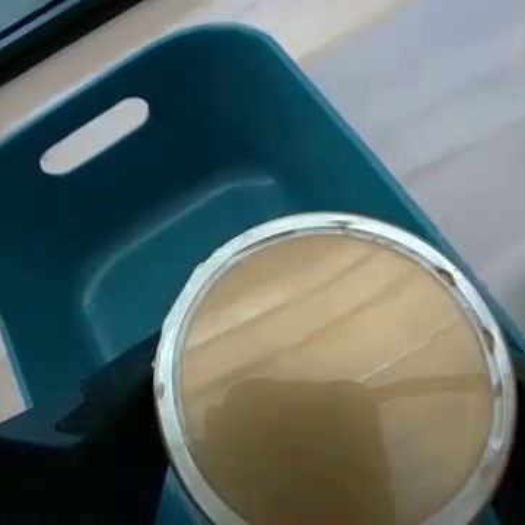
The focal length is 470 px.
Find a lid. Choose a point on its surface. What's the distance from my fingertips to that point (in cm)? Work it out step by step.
Where the fingertips would meet: pixel (303, 350), depth ≈ 11.0 cm
Lid: pixel (334, 379), depth ≈ 8.0 cm
Forward = object depth − fingertip depth = 8.0 − 11.0 = -3.0 cm
Right of the fingertips ≈ 0.3 cm
Down from the fingertips ≈ 0.0 cm
Straight-line distance = √(forward² + right² + down²) = √((-3.0)² + 0.3² + 0.0²) = 3.0 cm
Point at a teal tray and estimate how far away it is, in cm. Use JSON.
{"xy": [75, 248], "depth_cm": 22.1}
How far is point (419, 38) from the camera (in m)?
0.243
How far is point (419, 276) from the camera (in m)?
0.083
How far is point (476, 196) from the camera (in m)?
0.212
